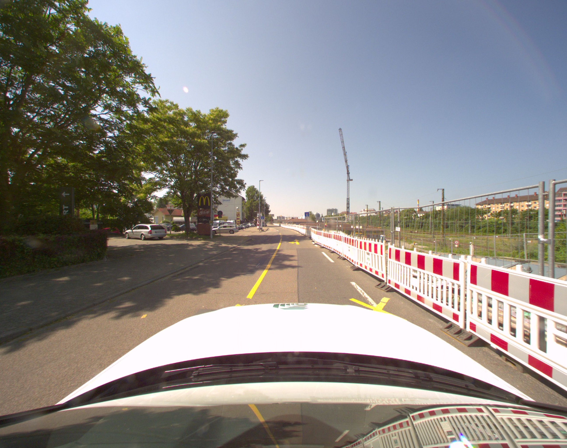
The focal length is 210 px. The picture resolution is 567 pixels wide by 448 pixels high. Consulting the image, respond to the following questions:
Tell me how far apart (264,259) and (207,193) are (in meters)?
18.5

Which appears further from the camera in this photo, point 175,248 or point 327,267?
point 175,248

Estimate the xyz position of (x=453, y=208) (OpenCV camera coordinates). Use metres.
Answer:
(2.79, -0.24, 3.56)

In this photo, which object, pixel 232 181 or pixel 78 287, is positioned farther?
pixel 232 181

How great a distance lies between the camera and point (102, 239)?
8280 mm

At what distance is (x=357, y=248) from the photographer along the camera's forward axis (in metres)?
7.15

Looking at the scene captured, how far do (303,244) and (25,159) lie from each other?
15.1 metres

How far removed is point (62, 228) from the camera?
295 inches

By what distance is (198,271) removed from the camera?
292 inches

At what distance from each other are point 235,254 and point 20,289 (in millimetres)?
7240

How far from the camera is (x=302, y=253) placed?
11035 millimetres

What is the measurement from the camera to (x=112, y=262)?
811 cm

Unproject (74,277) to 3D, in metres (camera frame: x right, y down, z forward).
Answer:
(-5.97, 1.51, 5.94)

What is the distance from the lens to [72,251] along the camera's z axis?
7.13m

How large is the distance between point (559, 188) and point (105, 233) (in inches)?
466

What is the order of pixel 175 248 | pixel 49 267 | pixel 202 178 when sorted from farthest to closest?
pixel 202 178
pixel 175 248
pixel 49 267

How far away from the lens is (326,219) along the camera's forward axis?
1565cm

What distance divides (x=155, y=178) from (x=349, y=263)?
22579 millimetres

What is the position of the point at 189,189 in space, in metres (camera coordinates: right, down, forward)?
(-9.68, -3.22, 20.87)

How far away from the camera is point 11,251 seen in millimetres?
5555

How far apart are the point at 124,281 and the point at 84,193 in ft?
25.7

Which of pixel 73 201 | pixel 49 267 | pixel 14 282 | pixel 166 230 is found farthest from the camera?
pixel 166 230

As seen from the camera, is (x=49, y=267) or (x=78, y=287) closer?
(x=78, y=287)
